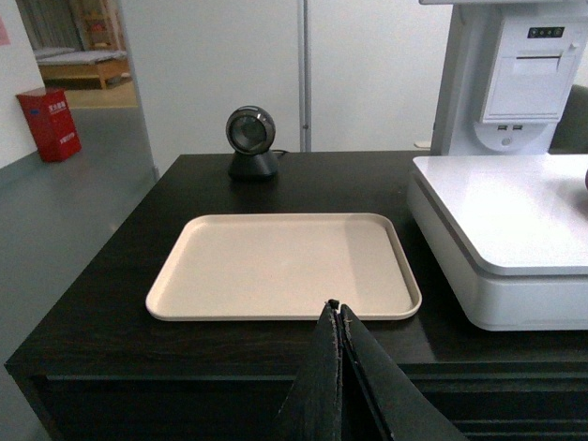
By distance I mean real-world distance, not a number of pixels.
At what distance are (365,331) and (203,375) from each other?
31.9cm

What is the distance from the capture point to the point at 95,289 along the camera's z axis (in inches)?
17.82

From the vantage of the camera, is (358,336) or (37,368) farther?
(37,368)

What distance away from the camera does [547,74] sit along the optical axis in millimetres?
540

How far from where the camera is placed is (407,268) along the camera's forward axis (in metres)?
0.443

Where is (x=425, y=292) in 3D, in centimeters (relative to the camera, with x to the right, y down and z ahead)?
(15.0, 8.2, 42.3)

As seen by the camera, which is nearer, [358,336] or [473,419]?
[358,336]

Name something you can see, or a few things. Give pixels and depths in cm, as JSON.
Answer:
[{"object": "beige tray", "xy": [209, 274], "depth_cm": 46.8}]

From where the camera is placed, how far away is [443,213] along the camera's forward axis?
0.425 metres

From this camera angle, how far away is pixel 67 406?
382mm

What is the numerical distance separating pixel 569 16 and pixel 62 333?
0.745 m

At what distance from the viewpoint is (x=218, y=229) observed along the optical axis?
0.566 meters

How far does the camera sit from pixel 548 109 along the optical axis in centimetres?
56.5

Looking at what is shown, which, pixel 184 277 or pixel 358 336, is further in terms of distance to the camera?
pixel 184 277

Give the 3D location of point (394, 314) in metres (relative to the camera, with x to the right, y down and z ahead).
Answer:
(0.103, 0.096, 0.381)

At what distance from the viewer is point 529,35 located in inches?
20.36

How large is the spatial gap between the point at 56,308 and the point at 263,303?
0.771 feet

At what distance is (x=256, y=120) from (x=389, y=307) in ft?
1.405
